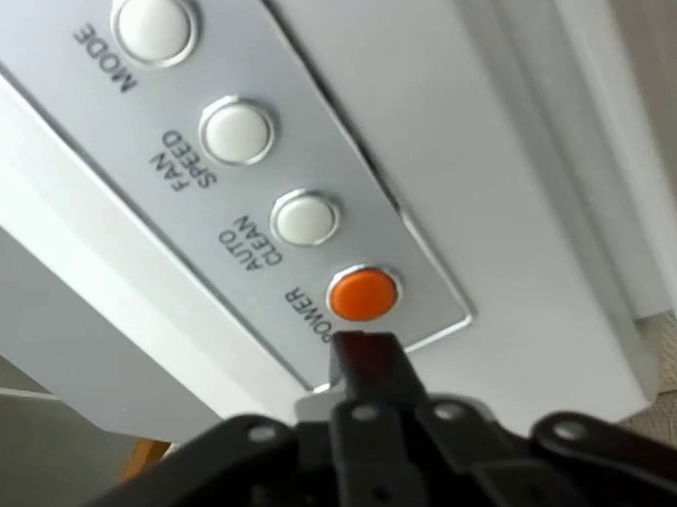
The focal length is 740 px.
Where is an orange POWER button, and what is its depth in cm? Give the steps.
Position in the image: (362, 295)
Opposite edges: (327, 294), (400, 294)
Size in the image = 400 - 327 = 73 px
Real size ≈ 1.7 cm
Depth = focal length · real size / size in the image = 740 · 1.7 / 73 = 17.2 cm
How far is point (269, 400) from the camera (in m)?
0.196
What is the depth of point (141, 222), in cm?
15.6
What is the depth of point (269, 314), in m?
0.175
